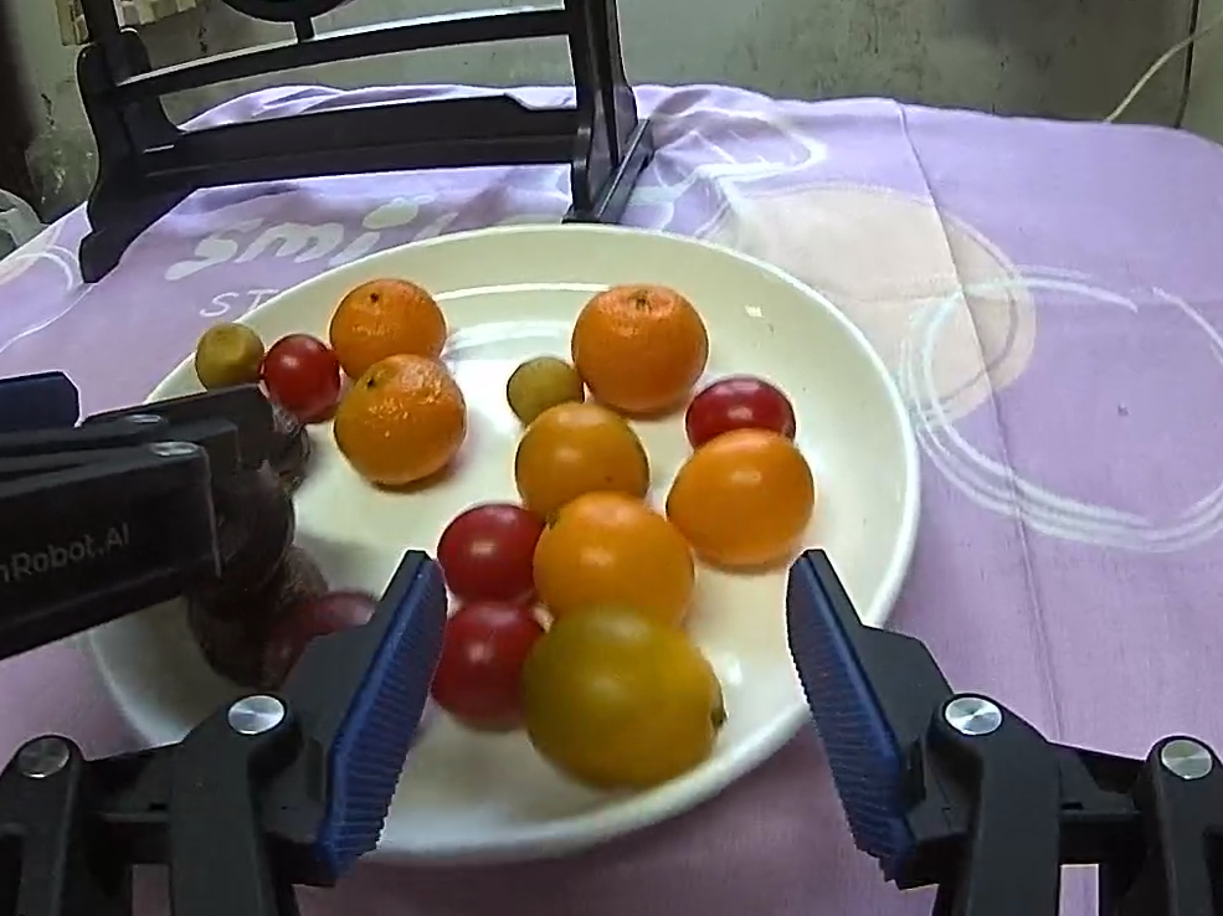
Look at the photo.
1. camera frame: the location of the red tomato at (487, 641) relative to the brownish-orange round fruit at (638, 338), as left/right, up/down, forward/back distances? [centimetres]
3.5 cm to the left, 7.0 cm down and 8.3 cm back
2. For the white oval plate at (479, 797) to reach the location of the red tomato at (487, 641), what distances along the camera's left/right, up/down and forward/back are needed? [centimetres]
0.3 cm to the right, 3.8 cm up and 0.5 cm forward
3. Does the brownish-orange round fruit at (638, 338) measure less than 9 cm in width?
Yep
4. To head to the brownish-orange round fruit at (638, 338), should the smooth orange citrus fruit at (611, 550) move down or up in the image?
Up
